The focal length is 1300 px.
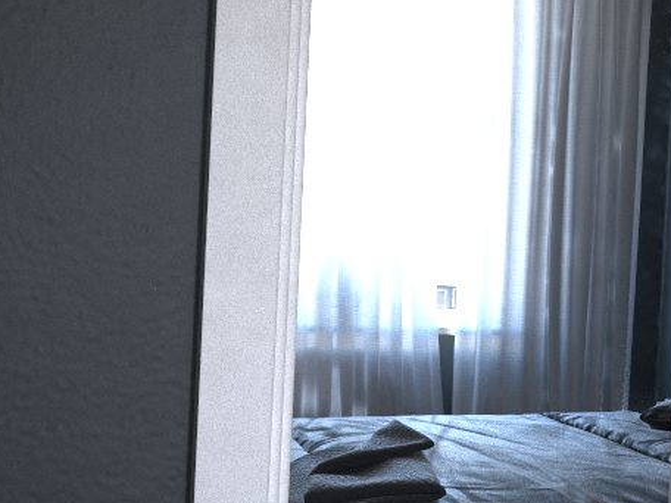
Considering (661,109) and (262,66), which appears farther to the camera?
(661,109)

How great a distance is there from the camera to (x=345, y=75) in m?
6.08

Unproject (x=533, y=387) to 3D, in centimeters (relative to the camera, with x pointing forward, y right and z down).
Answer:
(630, 96, 66)

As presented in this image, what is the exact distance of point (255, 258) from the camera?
139cm

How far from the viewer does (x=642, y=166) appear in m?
6.66

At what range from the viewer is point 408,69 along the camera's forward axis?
20.2 feet

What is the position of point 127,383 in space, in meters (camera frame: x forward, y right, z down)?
(1.40, -0.21, 0.14)

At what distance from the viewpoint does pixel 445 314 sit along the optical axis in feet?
21.8

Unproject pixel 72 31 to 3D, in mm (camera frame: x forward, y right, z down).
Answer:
(1375, -266, -225)

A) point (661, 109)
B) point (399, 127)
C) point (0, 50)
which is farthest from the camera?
point (661, 109)

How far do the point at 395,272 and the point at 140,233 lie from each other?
15.5ft

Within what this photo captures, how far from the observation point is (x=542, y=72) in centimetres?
626

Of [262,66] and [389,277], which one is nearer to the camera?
[262,66]

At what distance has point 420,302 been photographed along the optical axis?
6130 millimetres

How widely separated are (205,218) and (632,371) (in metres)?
5.60

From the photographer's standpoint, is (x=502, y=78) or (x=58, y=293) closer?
(x=58, y=293)

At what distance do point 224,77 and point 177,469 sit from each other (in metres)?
0.42

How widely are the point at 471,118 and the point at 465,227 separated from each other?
1.72ft

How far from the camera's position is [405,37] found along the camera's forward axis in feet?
20.2

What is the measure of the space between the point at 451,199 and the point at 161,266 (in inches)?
209

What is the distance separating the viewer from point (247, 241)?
139 cm

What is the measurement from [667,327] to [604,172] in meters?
0.93

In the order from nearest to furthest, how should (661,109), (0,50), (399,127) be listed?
(0,50), (399,127), (661,109)
